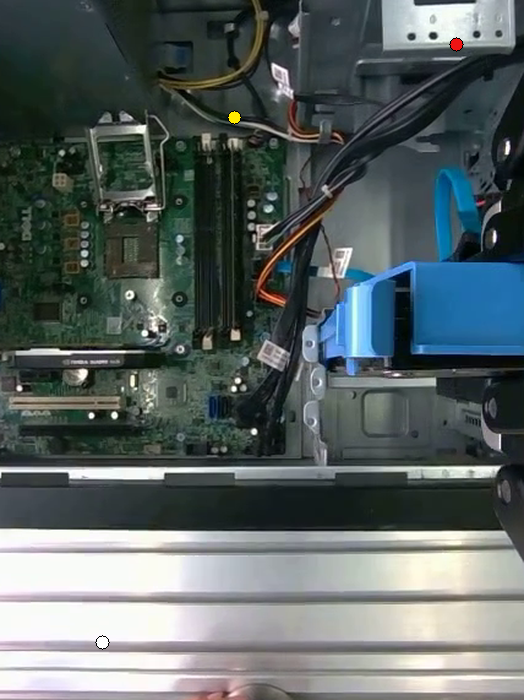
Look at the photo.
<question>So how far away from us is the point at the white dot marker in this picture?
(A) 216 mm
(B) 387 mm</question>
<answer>B</answer>
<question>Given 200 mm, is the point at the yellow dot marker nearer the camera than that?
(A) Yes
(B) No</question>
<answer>B</answer>
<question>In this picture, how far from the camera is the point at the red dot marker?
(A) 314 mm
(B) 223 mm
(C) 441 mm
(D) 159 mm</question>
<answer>B</answer>
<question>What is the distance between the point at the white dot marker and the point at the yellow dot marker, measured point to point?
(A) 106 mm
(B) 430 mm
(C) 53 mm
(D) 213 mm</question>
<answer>B</answer>
